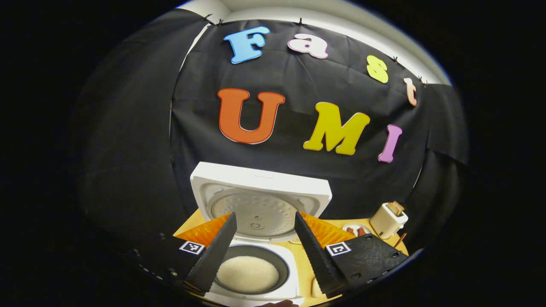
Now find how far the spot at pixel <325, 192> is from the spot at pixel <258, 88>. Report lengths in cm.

56.1 cm

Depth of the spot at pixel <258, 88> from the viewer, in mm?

544 mm

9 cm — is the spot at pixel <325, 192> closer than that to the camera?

No

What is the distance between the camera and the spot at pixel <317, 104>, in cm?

56.3 cm

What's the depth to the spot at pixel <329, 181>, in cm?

72.7 cm

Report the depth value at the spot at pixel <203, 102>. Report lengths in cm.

55.4 cm

